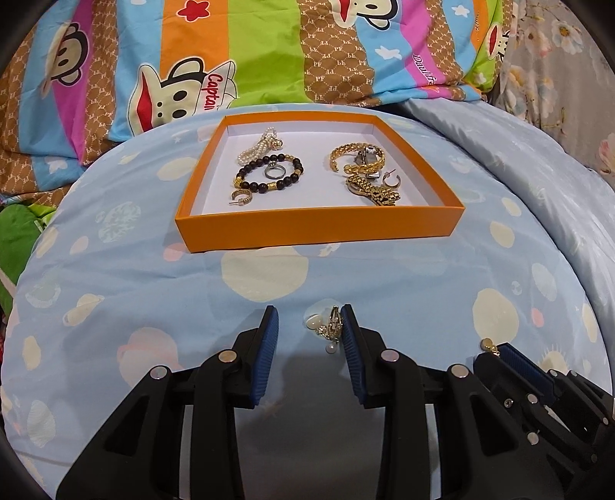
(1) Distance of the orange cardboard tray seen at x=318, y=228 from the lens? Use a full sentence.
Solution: Along the camera's viewing axis, the orange cardboard tray seen at x=318, y=228 is 15.0 centimeters out.
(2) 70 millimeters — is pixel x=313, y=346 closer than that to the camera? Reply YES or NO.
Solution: NO
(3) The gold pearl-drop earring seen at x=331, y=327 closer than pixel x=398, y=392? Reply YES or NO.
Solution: NO
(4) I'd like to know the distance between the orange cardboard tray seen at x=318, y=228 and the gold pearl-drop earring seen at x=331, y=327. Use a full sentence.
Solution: The vector from the orange cardboard tray seen at x=318, y=228 to the gold pearl-drop earring seen at x=331, y=327 has a length of 6.2 centimeters.
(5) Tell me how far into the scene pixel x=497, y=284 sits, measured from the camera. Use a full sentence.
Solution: From where the picture was taken, pixel x=497, y=284 is about 14.1 centimeters away.
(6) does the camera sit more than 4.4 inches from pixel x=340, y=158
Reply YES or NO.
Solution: YES
